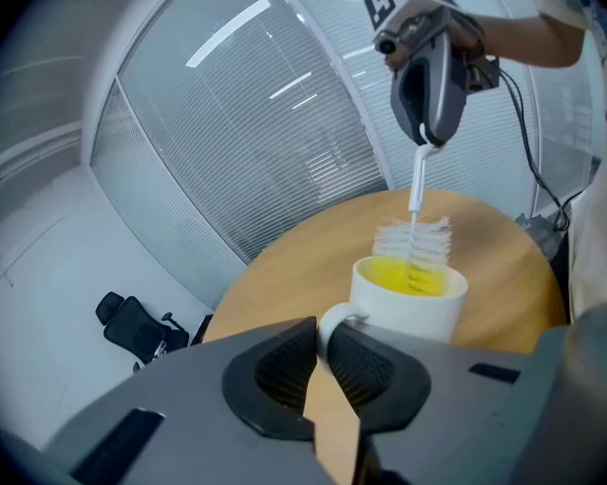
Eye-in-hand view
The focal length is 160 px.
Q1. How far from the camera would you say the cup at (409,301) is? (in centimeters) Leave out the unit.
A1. 6.0

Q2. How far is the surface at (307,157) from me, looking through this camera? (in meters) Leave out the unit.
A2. 0.724

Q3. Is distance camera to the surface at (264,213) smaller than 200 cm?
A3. Yes

